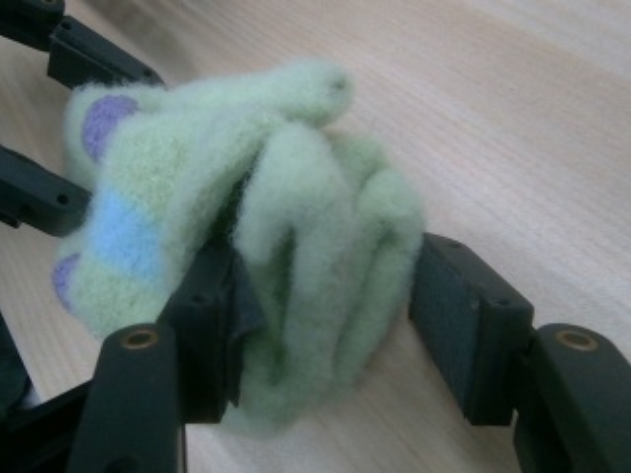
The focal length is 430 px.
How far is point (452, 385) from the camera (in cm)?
7.8
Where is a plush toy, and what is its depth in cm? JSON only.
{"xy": [213, 136], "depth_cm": 8.3}
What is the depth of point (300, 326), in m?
0.08
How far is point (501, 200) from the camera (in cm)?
11.1
